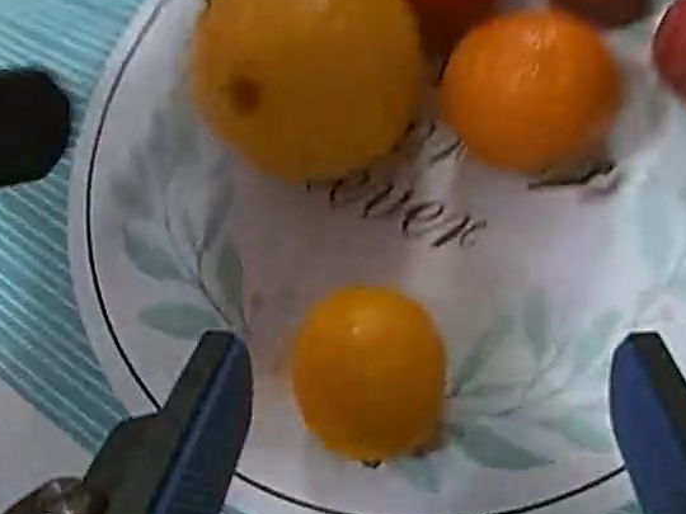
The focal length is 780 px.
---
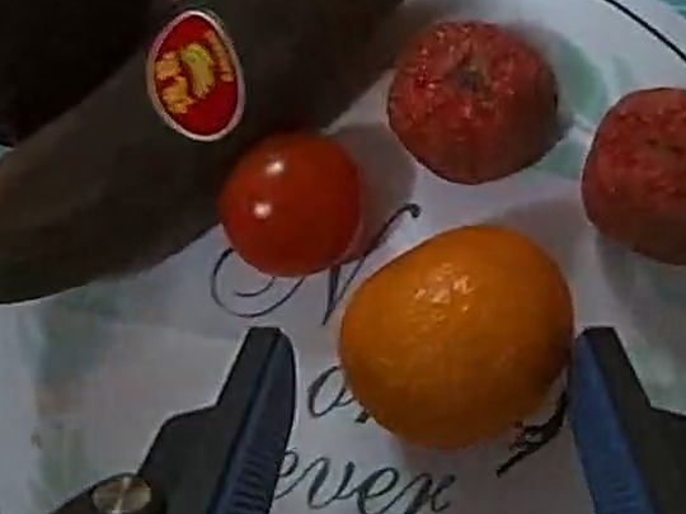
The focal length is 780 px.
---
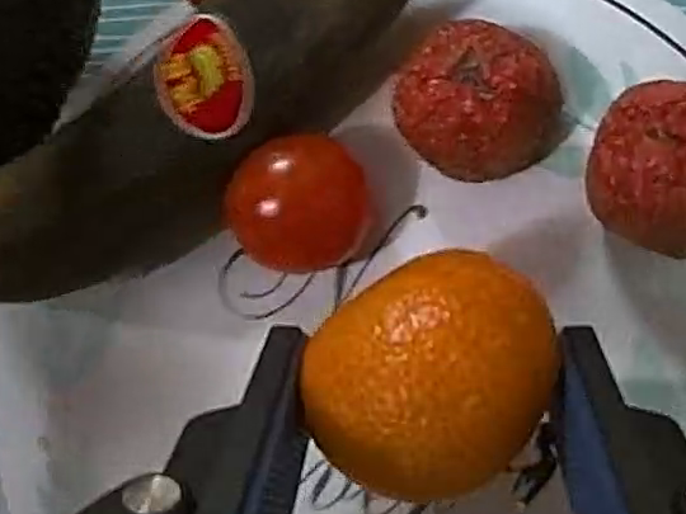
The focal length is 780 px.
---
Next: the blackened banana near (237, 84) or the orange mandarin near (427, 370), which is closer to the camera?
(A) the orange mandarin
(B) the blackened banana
A
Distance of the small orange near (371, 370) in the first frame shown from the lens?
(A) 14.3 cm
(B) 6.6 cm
A
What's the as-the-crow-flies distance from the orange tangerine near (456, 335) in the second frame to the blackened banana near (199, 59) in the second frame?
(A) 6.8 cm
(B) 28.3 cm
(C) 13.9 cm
A
